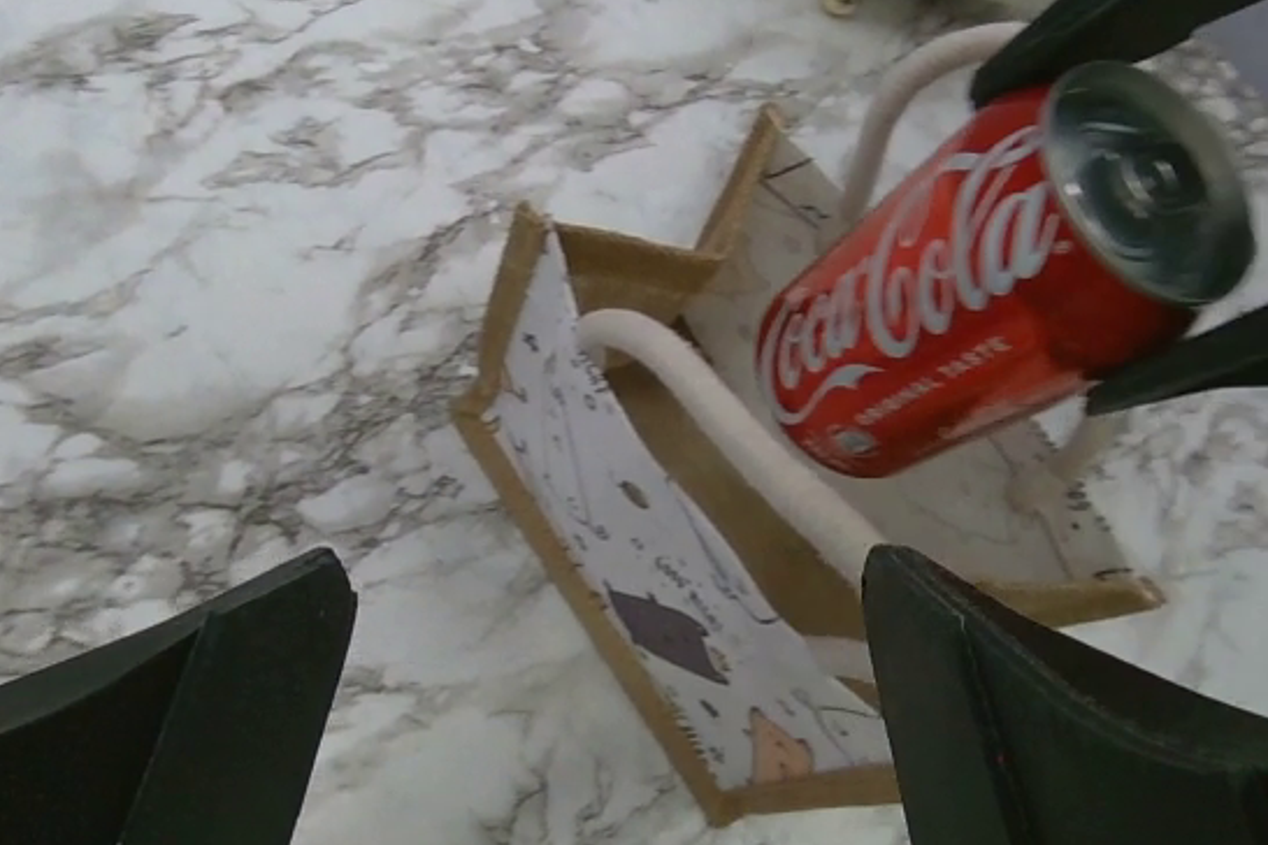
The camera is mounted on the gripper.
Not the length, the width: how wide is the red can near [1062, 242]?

5.8 cm

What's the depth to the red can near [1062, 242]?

16.7 cm

